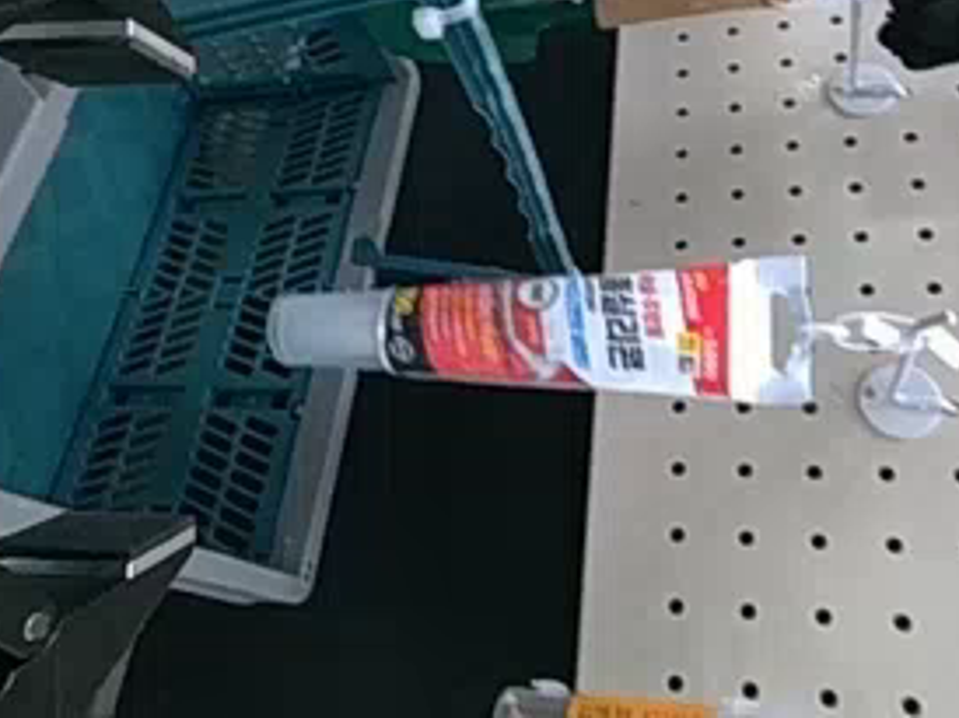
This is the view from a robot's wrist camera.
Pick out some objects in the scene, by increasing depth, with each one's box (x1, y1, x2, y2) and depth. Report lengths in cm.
- white rounded object: [413, 7, 444, 42]; 21.0 cm
- red and white tube: [266, 256, 816, 406]; 26.7 cm

